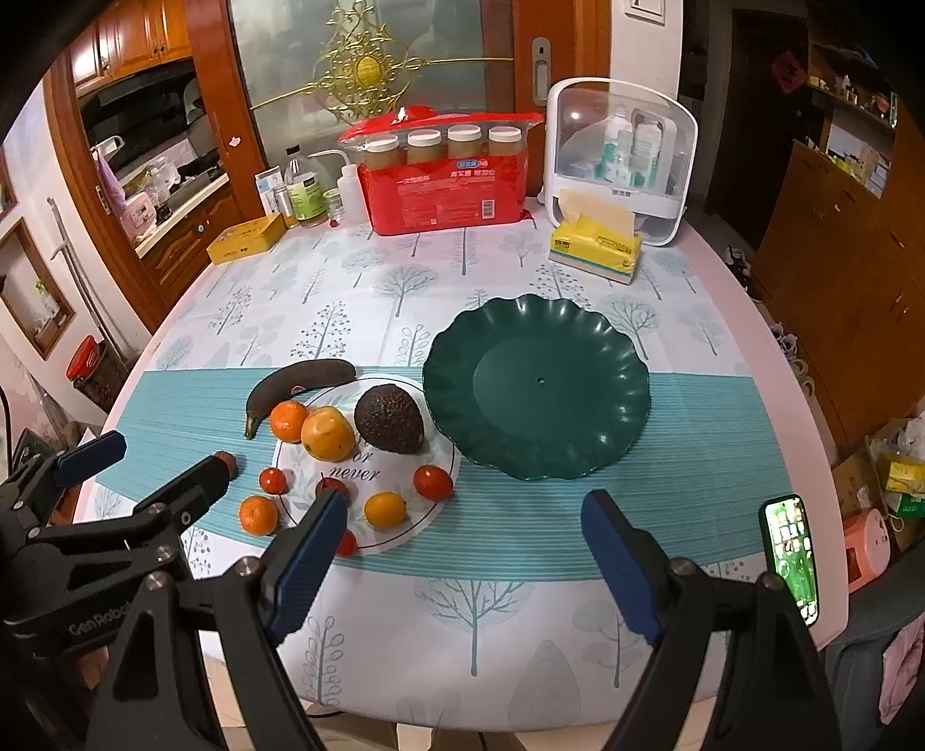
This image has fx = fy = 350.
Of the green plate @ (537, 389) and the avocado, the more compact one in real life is the avocado.
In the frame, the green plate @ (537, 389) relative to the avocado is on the right.
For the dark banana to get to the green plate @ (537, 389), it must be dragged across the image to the right.
